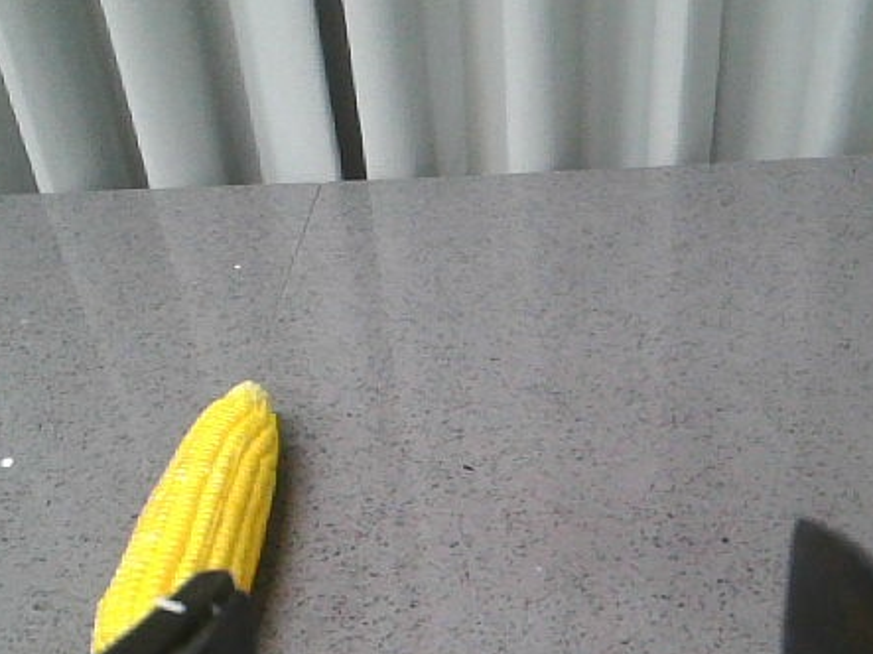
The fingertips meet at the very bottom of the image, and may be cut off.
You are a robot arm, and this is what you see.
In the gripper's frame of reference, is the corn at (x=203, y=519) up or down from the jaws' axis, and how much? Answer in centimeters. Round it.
down 12 cm

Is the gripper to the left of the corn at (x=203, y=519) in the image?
nope

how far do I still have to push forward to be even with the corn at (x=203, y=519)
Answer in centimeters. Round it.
24 cm

